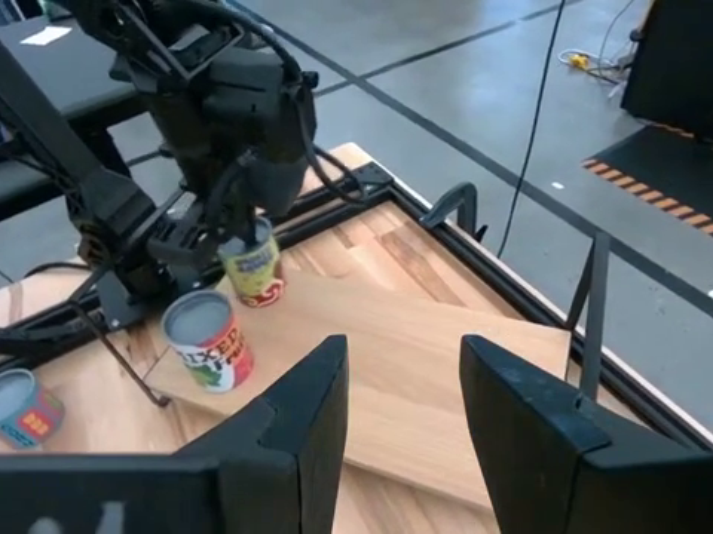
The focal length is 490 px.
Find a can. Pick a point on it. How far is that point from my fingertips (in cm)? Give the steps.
Where the fingertips would meet: at (411, 353), depth ≈ 10.9 cm
Can: at (198, 324), depth ≈ 44.8 cm
Forward = object depth − fingertip depth = 44.8 − 10.9 = 33.9 cm
Right of the fingertips ≈ -16.4 cm
Down from the fingertips ≈ 3.1 cm
Distance = √(forward² + right² + down²) = √(33.9² + (-16.4)² + 3.1²) = 37.8 cm
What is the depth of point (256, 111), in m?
0.33
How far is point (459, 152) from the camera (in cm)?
240.2
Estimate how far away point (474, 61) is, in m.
3.10
